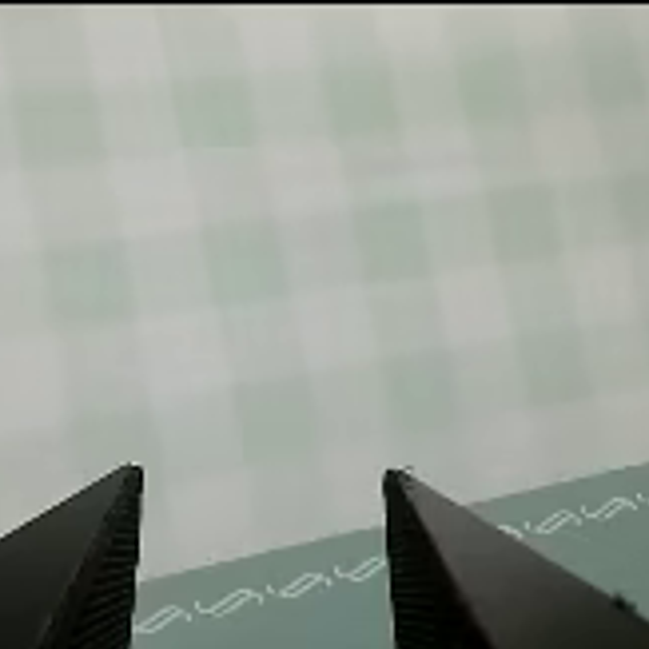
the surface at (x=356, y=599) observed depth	45.7 cm
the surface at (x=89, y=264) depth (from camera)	44.5 cm
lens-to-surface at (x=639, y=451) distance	52.3 cm
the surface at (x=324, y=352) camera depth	47.5 cm
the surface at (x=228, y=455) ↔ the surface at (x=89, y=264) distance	11.1 cm
